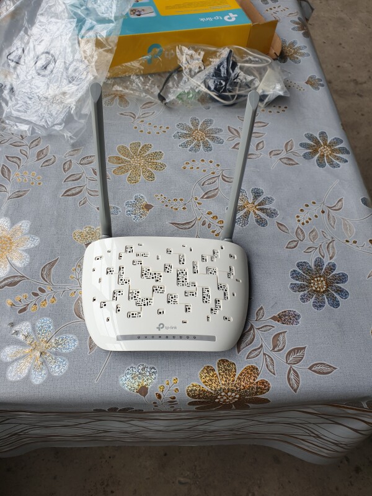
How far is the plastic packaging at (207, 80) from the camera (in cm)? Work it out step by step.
Endpoints: (107, 78), (283, 80)
Actual size ≈ 30.8 cm
Size in pixels = √((283 - 107)² + (80 - 78)²) = 176 px
Focal length ≈ 370 px
Depth = focal length × actual size / size in pixels = 370 × 30.8 / 176 = 64.8 cm
